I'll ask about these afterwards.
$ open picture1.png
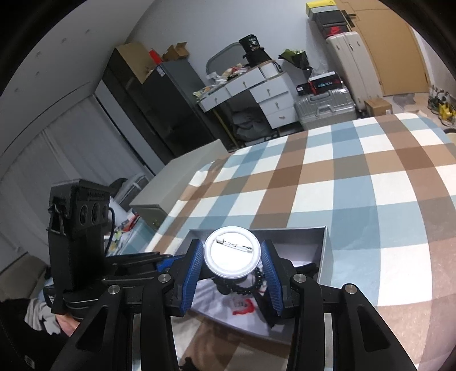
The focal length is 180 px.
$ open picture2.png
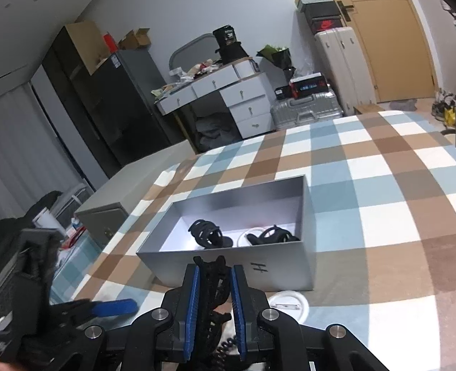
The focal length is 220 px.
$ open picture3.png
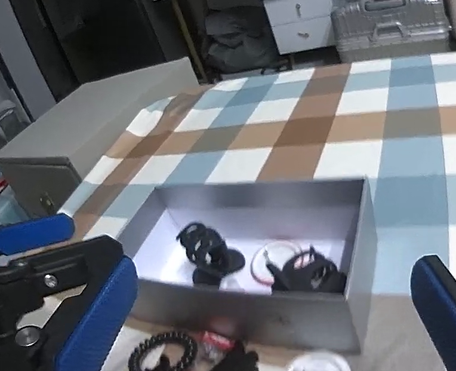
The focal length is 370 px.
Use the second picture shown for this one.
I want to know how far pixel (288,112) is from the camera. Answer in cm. Pixel (288,112) sits about 136.0 cm away.
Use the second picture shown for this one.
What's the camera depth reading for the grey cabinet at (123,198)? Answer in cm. It's 51.3 cm away.
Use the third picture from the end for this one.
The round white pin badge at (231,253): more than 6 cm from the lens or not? yes
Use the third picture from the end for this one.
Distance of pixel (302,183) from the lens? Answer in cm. The depth is 27.9 cm.
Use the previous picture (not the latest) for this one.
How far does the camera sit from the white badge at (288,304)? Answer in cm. Looks like 16.4 cm.
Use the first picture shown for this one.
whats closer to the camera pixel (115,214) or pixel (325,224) Pretty sure it's pixel (325,224).
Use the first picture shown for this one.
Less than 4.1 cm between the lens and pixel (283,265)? no
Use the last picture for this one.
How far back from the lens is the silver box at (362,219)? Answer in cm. It's roughly 19.8 cm from the lens.
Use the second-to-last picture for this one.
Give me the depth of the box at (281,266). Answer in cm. The box at (281,266) sits about 16.1 cm away.
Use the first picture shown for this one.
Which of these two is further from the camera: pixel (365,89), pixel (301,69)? Pixel (301,69) sits farther back.
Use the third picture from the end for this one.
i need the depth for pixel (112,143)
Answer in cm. Roughly 266.7 cm from the viewpoint.
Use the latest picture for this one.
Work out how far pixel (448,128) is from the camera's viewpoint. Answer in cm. Close to 32.1 cm.
